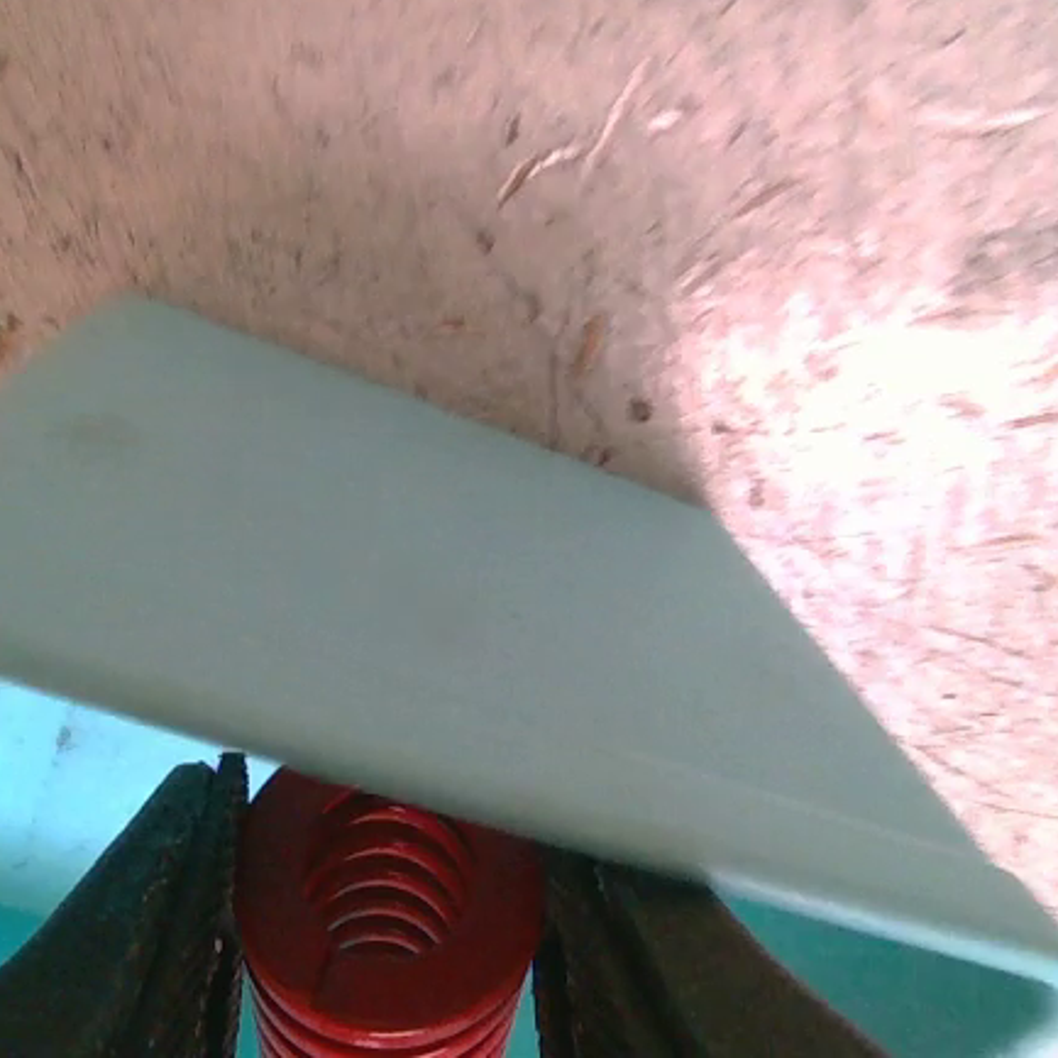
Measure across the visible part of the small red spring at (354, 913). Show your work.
True size ≈ 2.6 cm
Edges: (238, 913), (541, 913)
Apparent size = 541 - 238 = 303 px
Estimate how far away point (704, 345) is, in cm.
12.3
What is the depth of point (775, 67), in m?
0.106
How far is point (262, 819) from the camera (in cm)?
8.8
